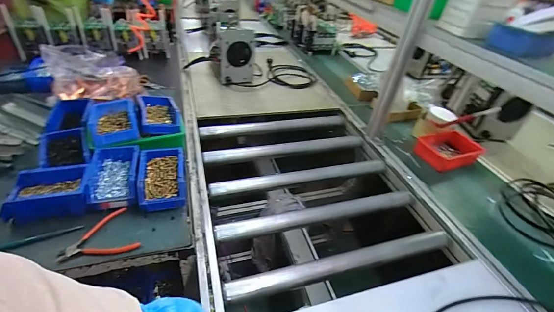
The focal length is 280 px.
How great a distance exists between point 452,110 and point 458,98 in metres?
0.050

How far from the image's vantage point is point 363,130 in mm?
1077

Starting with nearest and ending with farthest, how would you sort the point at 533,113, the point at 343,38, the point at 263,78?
the point at 533,113, the point at 263,78, the point at 343,38

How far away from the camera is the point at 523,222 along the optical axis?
2.556ft

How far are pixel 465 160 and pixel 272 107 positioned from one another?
2.339ft

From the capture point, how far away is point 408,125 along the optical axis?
115.3 cm

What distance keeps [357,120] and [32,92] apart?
1.218 m

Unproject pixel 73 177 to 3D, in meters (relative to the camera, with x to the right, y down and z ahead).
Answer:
(-0.481, 0.051, 0.659)

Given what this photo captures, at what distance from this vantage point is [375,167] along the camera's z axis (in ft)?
3.101

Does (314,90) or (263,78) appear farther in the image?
(263,78)

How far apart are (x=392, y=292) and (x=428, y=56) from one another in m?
1.272

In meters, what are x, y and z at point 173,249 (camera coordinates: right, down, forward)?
(-0.220, 0.199, 0.593)

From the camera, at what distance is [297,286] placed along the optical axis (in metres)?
0.618

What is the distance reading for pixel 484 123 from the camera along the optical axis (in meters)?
1.066

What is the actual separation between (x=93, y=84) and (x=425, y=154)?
3.815 feet

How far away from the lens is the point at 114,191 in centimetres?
67.2

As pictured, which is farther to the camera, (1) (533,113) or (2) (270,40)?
(2) (270,40)

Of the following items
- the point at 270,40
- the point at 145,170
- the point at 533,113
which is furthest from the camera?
the point at 270,40

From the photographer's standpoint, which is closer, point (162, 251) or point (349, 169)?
point (162, 251)

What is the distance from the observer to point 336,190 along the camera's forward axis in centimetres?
120.3

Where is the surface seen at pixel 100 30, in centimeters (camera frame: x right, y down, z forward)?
(-83.7, -59.5, 132.7)

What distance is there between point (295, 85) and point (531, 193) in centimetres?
97.6

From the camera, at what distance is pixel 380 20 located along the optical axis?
1077 millimetres
